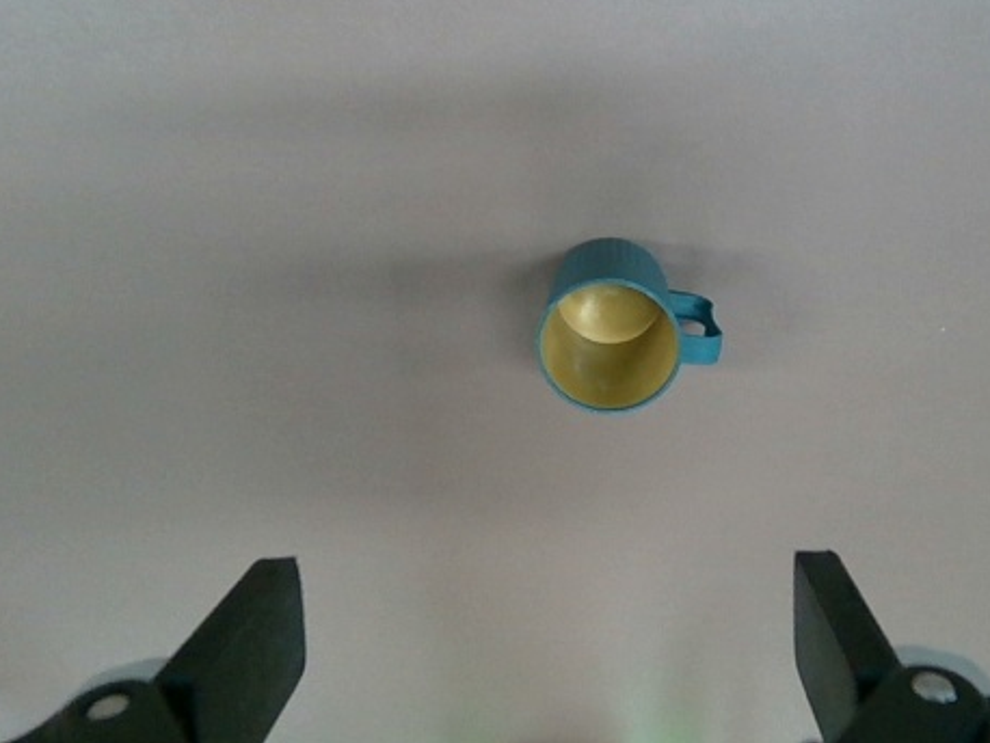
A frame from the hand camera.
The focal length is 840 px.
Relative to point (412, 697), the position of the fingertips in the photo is higher.
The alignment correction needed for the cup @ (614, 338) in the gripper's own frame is 0.022 m to the right and 0.036 m down.
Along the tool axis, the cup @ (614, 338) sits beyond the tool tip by 0.400 m.
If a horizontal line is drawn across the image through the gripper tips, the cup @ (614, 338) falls above it.
